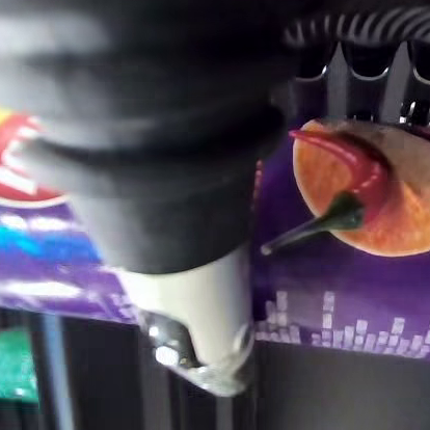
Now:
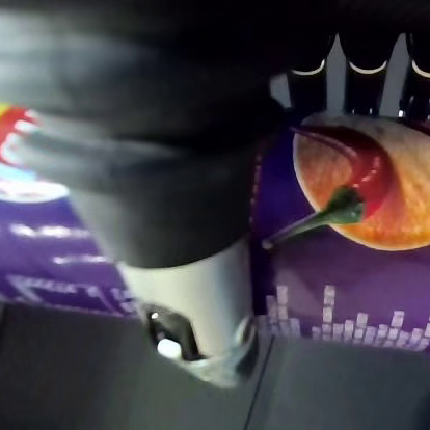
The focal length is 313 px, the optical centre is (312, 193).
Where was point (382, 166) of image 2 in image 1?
moved
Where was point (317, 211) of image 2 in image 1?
moved
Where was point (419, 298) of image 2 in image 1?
moved
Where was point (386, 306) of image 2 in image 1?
moved
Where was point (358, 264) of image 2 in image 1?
moved
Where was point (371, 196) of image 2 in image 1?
moved
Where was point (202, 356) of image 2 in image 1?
on the gripper
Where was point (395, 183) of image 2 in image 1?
moved
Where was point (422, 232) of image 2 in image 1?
moved
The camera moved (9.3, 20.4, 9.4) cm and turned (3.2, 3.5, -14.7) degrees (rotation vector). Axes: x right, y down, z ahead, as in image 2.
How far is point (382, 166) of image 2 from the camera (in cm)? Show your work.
In image 1: it moved, so can't triangulate
Estimated depth ≈ 8.5 cm
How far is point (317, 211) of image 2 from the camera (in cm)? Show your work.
In image 1: it moved, so can't triangulate
Estimated depth ≈ 8.1 cm
